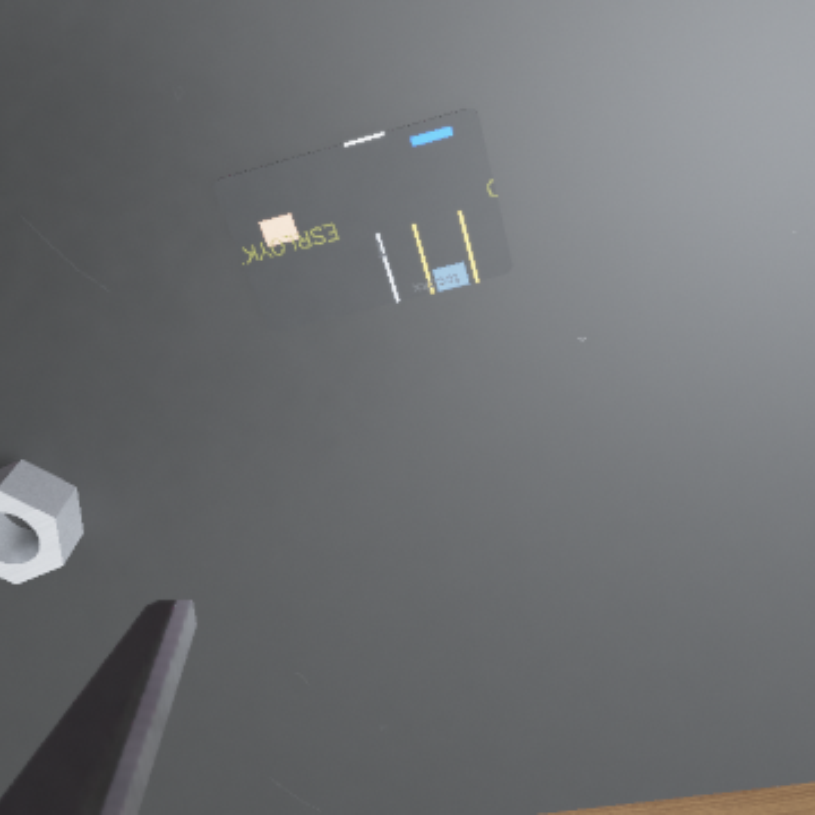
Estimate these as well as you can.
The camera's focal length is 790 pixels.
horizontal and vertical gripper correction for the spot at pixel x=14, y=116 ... Left: 5.3 in, up: 1.3 in.
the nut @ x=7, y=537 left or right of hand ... Left.
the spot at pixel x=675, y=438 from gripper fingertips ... 8.2 in.
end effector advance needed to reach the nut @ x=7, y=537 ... 6.9 in.
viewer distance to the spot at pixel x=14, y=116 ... 9.5 in.
